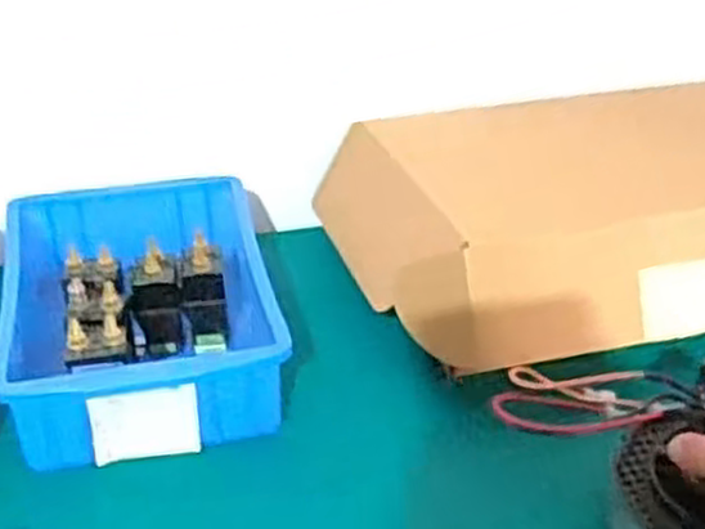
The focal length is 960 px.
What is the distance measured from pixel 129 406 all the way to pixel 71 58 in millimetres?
564

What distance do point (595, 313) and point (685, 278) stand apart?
64mm

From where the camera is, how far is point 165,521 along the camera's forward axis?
22.87 inches

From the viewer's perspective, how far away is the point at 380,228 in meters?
0.702

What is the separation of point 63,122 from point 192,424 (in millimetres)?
545

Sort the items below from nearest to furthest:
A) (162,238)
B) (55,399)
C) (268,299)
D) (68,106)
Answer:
(55,399)
(268,299)
(162,238)
(68,106)

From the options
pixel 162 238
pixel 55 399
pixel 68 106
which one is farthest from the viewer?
pixel 68 106

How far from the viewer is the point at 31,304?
0.726 metres

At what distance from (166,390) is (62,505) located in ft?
0.302

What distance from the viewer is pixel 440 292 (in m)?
0.629

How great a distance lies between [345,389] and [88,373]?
0.580ft

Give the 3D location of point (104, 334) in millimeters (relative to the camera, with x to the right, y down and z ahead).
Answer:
(-150, 42, 585)

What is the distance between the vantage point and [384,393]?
65.4 cm

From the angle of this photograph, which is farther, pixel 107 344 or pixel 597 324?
pixel 597 324

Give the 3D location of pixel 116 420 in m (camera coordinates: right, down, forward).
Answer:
(-0.144, 0.095, 0.587)

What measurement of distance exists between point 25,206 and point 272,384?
0.257m

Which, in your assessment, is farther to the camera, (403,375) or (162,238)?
(162,238)

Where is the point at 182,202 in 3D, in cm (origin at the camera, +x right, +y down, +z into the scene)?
(-13.5, -4.9, 76.8)

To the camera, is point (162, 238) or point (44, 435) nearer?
point (44, 435)

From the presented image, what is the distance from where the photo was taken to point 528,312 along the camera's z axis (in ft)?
2.112

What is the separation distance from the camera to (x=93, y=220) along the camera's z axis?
2.455ft

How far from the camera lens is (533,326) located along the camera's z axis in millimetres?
644

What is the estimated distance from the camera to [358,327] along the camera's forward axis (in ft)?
2.319
